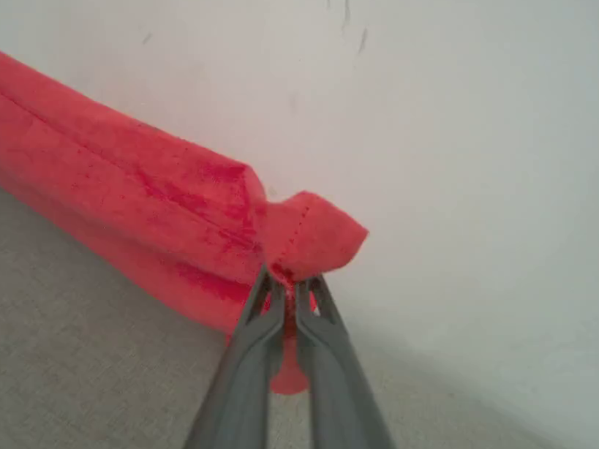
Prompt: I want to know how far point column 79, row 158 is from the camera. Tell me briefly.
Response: Point column 79, row 158 sits 5.6 inches from the camera.

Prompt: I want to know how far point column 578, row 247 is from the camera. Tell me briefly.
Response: Point column 578, row 247 sits 10.9 inches from the camera.

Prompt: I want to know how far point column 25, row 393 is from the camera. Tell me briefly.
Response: Point column 25, row 393 sits 7.4 inches from the camera.

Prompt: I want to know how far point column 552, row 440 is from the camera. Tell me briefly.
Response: Point column 552, row 440 sits 15.3 inches from the camera.

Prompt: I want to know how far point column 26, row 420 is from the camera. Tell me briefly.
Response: Point column 26, row 420 sits 7.1 inches from the camera.

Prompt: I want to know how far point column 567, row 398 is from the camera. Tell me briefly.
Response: Point column 567, row 398 sits 14.1 inches from the camera.

